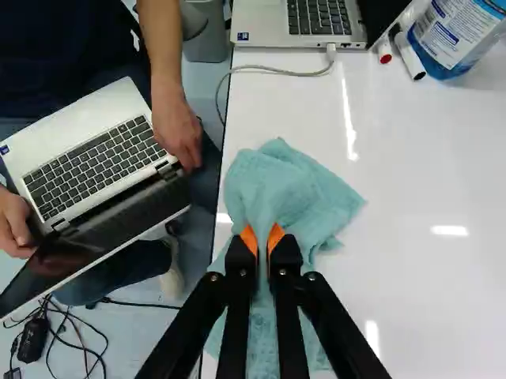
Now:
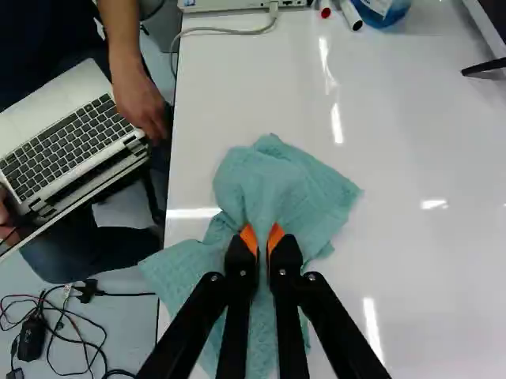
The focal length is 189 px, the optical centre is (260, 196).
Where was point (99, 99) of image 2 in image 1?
[134, 121]
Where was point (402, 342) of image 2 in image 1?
out of view
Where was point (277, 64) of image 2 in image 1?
[333, 112]
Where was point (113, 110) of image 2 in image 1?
[148, 134]
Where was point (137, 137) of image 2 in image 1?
[169, 163]
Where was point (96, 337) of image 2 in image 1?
[97, 344]
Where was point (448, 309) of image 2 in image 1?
out of view
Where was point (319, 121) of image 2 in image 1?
[378, 182]
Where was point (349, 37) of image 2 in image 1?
[407, 86]
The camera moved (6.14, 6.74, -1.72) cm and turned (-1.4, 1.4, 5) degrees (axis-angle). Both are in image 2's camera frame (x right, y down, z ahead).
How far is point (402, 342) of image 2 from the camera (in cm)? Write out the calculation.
Same point in image 1: out of view, so can't triangulate
Depth ~ 18.9 cm
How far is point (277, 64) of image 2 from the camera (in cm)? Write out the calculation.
Same point in image 1: (333, 112)
Lens distortion: small
Corrected for the turn = (333, 112) rotated by (1.4, -1.4, -5) degrees = (321, 101)
Disparity in x = 321 - 277 = 44 px
Pixels from centre = 321 - 260 = 61 px
Depth = (focal length * move right - pixels from centre * move ahead) / disparity = (189 * 6.14 - 61 * (-1.72)) / 44 = (1160.46 - (-104.92)) / 44 = 1265.38 / 44 = 28.8 cm
